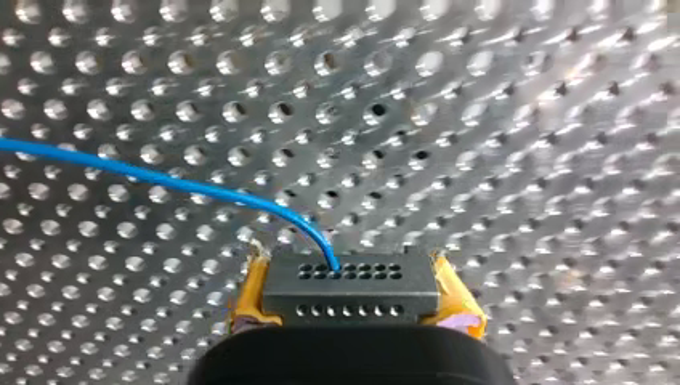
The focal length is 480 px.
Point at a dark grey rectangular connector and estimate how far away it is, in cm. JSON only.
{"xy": [380, 292], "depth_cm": 11.3}
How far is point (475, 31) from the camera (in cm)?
18.2
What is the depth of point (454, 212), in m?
0.218
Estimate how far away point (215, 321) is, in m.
0.261
